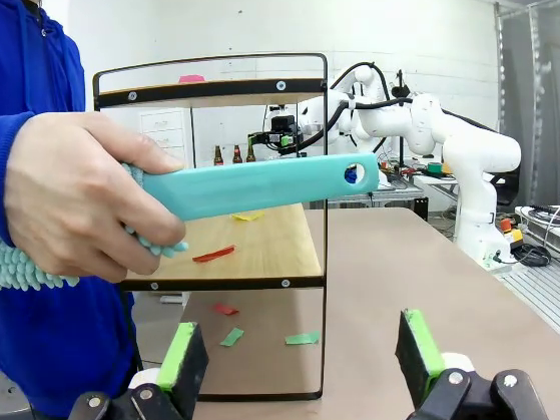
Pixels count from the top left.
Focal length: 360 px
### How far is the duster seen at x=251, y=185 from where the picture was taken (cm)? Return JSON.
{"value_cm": 21.0}

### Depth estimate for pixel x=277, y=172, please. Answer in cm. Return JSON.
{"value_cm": 21.1}

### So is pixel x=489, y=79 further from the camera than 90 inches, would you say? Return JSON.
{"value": true}

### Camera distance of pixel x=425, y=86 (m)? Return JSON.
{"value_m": 3.866}

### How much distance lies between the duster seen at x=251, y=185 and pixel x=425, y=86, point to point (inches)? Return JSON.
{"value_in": 168.6}

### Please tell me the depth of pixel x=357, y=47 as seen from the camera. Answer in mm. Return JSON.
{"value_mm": 3712}

